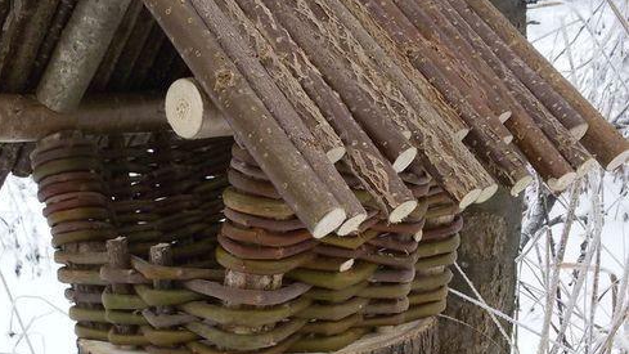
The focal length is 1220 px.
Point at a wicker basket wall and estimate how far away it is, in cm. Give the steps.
Position in the image: (228, 252)
Edges: (46, 218), (445, 291)
Size in pixels = √((445 − 46)² + (291 − 218)²) = 406 px
True size ≈ 24.0 cm
Depth = focal length × true size / size in pixels = 1220 × 24.0 / 406 = 72.1 cm
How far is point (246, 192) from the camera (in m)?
0.66
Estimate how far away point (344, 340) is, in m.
0.71
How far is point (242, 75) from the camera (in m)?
0.62
